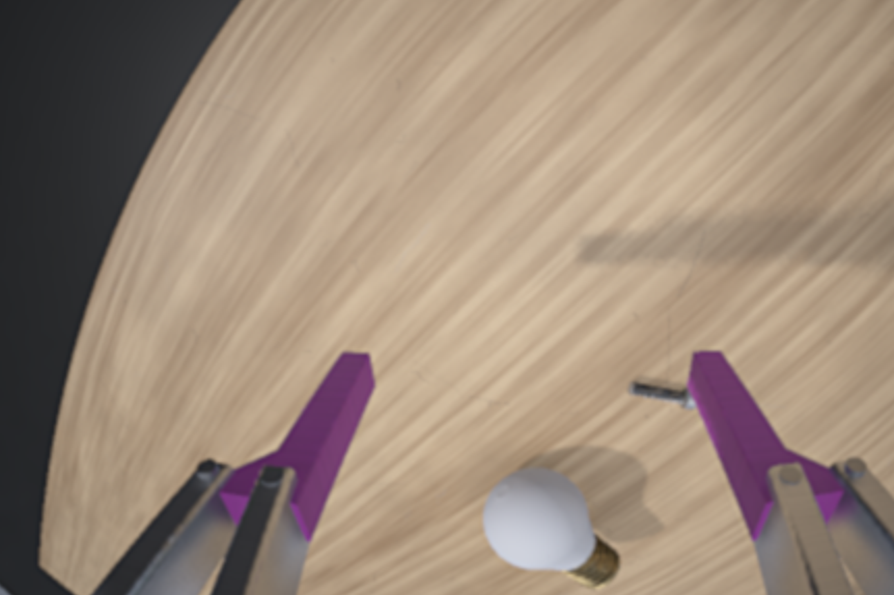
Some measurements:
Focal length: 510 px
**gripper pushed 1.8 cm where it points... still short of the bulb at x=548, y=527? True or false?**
true

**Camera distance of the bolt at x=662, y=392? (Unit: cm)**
21.3 cm

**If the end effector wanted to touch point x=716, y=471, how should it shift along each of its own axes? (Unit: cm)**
right by 9.7 cm; down by 11.3 cm; forward by 7.5 cm

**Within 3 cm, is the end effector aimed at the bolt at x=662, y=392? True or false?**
false

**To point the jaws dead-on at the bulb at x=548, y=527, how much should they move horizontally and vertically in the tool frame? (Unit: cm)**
right by 0.8 cm; down by 9.9 cm

